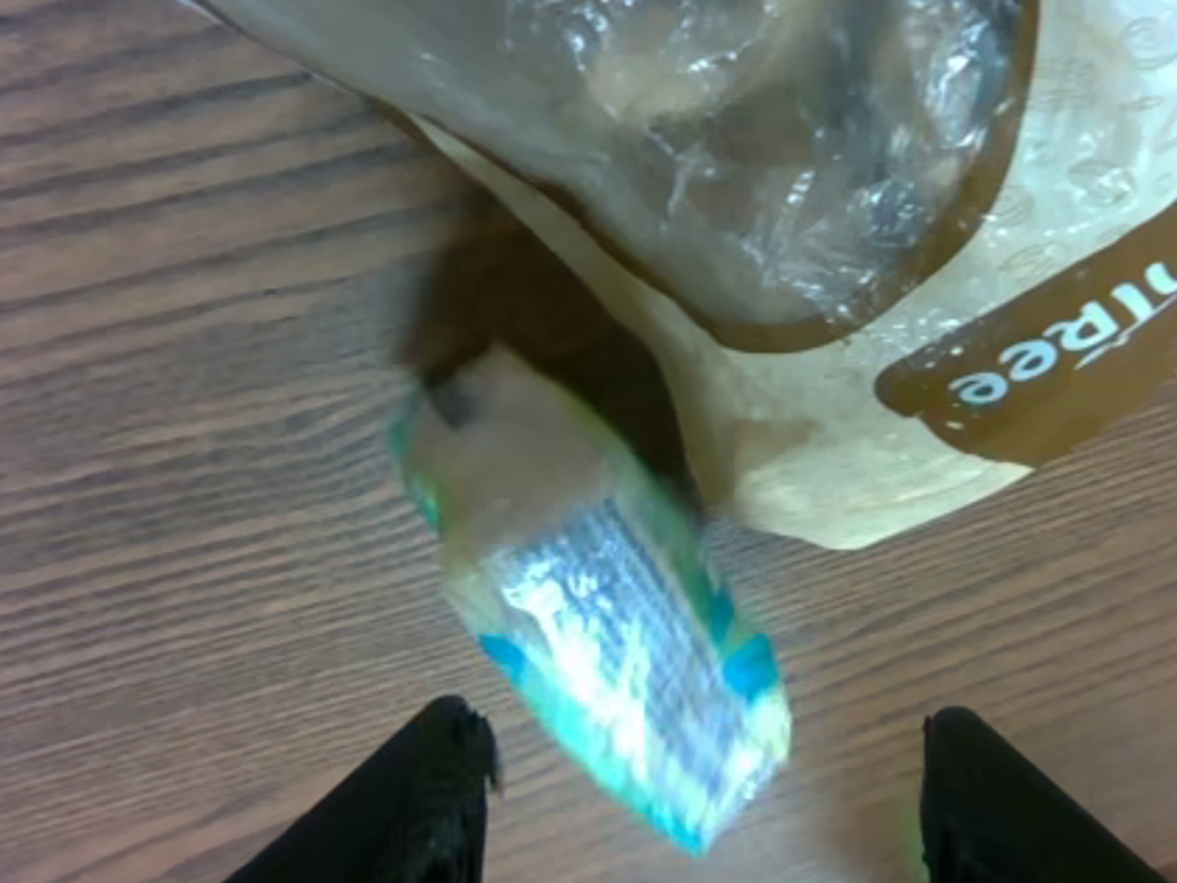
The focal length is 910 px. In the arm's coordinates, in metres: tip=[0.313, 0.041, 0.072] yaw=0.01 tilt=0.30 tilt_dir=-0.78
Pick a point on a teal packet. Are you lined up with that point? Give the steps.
Teal packet: at (587, 592)
Where the gripper would land: (666, 503)
Offset right in the image ≈ -0.013 m
Offset up in the image ≈ -0.005 m
Image right, in the arm's axes = (cos(yaw), sin(yaw)) = (cos(0.01), sin(0.01)) = (1.000, 0.010)
Image up, in the arm's axes = (-sin(yaw), cos(yaw)) = (-0.010, 1.000)
Move = offset right × image right + offset up × image up = -0.013 × (1.000, 0.010) + (-0.005) × (-0.010, 1.000) = (-0.013, -0.005) m
New position = tip + move = (0.313, 0.041) + (-0.013, -0.005) = (0.300, 0.036) m
Length of the move = √((-0.013)² + (-0.005)²) = 0.014 m
Lined up (within 0.02 m)? 0.014 < 0.02, so yes
